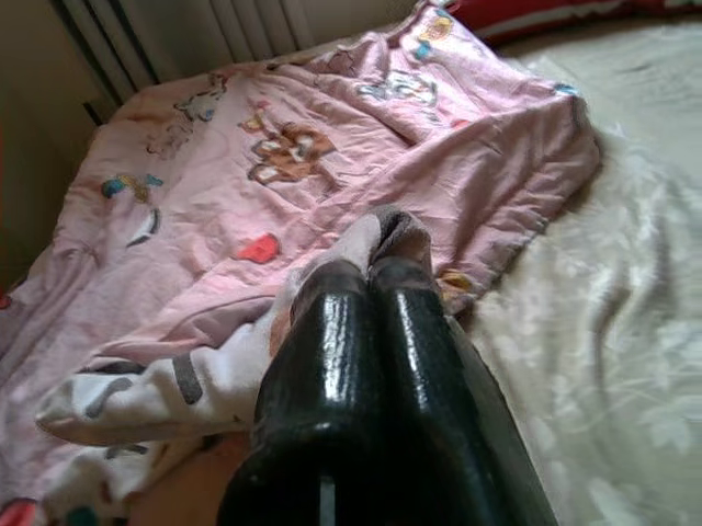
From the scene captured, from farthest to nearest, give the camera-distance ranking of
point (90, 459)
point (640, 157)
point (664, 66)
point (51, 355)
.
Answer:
point (664, 66) → point (640, 157) → point (51, 355) → point (90, 459)

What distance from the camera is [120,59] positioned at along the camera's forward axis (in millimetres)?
1238

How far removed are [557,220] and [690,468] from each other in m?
0.298

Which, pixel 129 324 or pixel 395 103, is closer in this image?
pixel 129 324

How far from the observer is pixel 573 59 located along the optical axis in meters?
0.836

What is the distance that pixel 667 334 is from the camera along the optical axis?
0.401 m

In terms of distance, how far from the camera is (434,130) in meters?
0.678

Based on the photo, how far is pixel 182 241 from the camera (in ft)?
2.120

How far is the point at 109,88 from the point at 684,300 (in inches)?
56.98

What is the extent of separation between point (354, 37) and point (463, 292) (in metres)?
1.003

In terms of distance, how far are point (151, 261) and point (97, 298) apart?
0.086 metres

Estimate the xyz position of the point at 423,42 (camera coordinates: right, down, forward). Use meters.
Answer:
(0.160, -0.465, 0.933)

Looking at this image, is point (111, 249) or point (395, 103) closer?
point (111, 249)

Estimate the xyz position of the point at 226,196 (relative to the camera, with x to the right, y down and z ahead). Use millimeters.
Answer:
(-206, -104, 731)

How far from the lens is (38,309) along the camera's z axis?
0.602 meters

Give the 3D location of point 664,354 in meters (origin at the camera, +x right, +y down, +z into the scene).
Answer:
(0.282, 0.086, 0.388)

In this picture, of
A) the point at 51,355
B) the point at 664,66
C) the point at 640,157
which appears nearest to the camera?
the point at 51,355

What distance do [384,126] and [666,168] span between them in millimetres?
423

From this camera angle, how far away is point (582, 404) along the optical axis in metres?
0.371

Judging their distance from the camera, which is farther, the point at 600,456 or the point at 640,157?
the point at 640,157

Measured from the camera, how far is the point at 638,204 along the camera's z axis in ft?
1.719

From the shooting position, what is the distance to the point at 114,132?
964mm

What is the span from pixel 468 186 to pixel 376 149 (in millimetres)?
232
